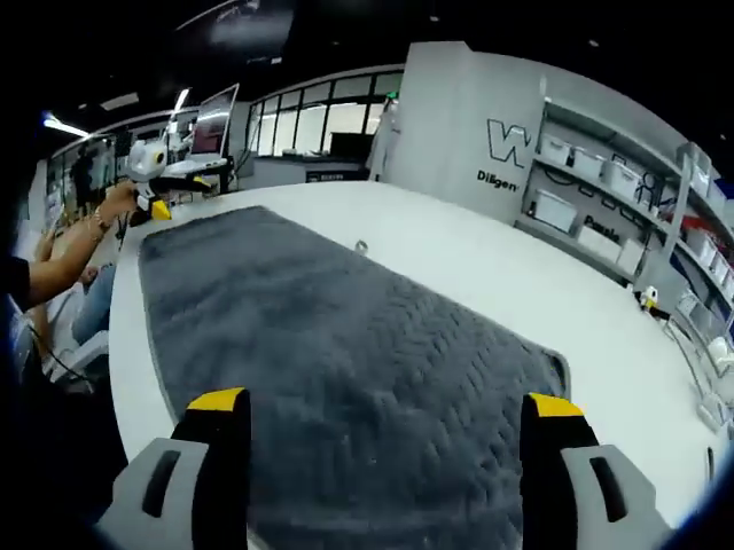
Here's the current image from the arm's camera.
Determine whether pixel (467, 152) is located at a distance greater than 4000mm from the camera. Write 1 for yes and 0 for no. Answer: 0
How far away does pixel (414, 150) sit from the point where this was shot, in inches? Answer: 99.6
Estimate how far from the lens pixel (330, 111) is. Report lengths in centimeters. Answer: 365.5
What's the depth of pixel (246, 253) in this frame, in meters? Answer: 0.329
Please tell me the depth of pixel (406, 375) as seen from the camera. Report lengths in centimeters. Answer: 19.6
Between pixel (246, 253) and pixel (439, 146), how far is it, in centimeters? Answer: 272.7
